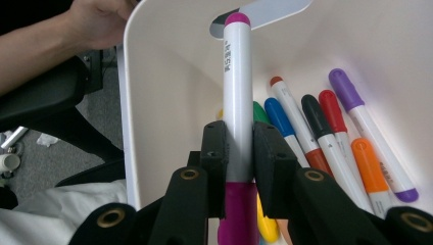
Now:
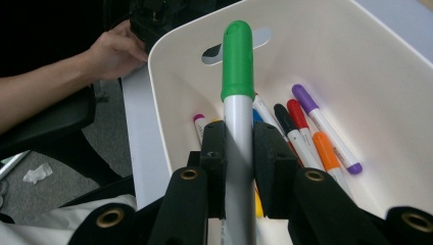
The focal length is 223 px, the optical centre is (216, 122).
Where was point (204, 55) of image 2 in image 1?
[217, 23]
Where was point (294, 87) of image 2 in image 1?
[332, 73]
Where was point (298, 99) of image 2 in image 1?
[337, 90]
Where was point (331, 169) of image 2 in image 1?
[375, 193]
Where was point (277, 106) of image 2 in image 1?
[306, 99]
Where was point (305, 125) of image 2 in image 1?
[343, 127]
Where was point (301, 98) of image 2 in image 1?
[341, 89]
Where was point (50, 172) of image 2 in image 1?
hidden
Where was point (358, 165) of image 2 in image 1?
[413, 191]
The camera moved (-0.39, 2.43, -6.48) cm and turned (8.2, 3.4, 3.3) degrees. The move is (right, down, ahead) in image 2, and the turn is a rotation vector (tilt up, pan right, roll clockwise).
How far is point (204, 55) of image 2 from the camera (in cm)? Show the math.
Match in image 1: (217, 23)
Lens distortion: small
Without the rotation = (217, 23) rotated by (-8.2, -3.4, -3.3) degrees = (199, 59)
Shift in x = 199 − 204 = -5 px, too small to triangulate
Depth by eye ≈ 30.7 cm
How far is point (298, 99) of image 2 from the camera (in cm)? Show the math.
Match in image 1: (337, 90)
Lens distortion: small
Without the rotation = (337, 90) rotated by (-8.2, -3.4, -3.3) degrees = (318, 116)
Shift in x = 318 − 298 = 20 px
Pixels from centre = 318 − 216 = 102 px
Depth = (focal length × move right − pixels from centre × move ahead) ÷ shift = (223 × (-0.39) − 102 × (-6.48)) ÷ 20 = (-86.97 − (-660.96)) ÷ 20 = 573.99 ÷ 20 = 28.7 cm
